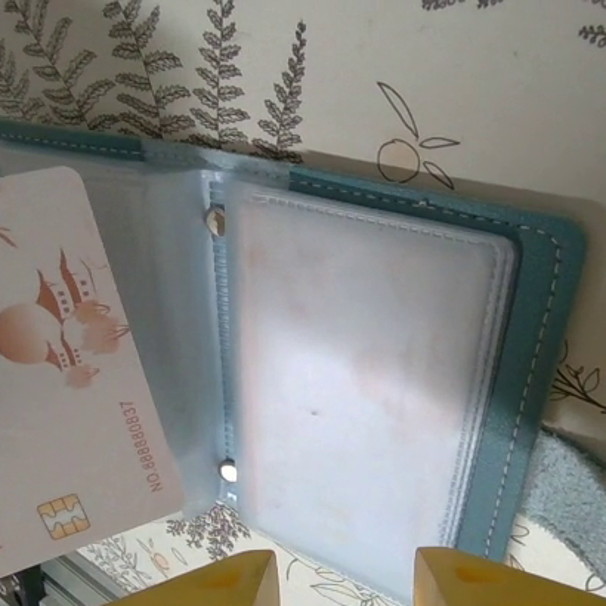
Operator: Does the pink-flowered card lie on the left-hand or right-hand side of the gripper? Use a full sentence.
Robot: To center on the pink-flowered card, the arm must translate left.
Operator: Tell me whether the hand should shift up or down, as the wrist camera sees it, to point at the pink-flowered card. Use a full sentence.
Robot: Going by the hand-eye camera, the hand must shift toward the pink-flowered card up.
